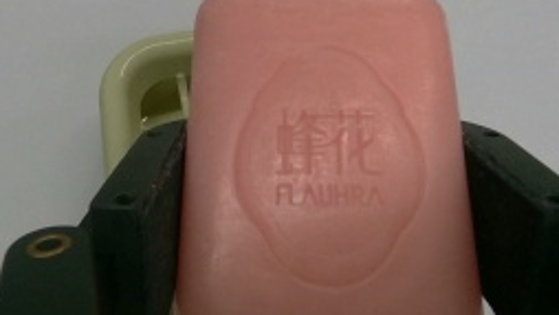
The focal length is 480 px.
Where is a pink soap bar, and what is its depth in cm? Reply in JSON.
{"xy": [329, 287], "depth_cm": 7.4}
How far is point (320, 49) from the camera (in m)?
0.085
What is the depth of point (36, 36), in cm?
18.7
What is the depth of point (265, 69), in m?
0.084
